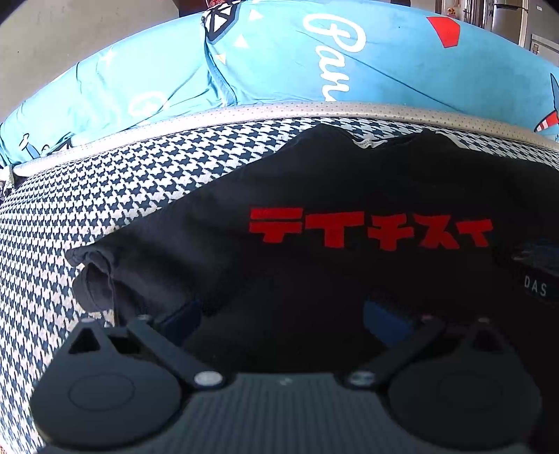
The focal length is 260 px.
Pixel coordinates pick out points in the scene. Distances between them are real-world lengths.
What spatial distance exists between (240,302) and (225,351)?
0.111 feet

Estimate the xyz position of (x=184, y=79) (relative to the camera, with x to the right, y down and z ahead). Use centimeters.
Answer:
(-14.6, -23.6, 30.6)

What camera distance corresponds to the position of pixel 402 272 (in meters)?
0.173

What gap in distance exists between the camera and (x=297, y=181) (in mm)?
208

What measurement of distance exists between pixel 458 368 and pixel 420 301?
11.2 centimetres

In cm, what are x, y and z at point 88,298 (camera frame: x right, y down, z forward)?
(-16.1, 4.7, 16.5)

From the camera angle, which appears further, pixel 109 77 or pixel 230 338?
pixel 109 77

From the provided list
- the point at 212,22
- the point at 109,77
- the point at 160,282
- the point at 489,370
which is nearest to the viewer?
the point at 489,370

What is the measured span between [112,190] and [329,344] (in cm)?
29.9

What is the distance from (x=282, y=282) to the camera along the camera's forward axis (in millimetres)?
172

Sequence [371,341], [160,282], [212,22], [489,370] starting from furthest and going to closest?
[212,22], [160,282], [371,341], [489,370]

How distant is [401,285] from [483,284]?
0.073 m

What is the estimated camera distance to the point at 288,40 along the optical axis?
10.70 inches

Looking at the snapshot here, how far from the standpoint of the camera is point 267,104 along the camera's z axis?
317 millimetres

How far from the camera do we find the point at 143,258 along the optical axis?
18.0 cm

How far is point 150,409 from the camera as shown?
0.145 ft

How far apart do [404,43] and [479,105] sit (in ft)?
0.511

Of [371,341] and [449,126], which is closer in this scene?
[371,341]

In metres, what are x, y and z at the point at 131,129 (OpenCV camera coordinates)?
(-0.249, -0.181, 0.341)

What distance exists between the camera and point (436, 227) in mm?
189

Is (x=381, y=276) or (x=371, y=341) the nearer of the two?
(x=371, y=341)

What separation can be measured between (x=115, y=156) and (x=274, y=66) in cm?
26.8

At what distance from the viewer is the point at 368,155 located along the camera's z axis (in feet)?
0.731
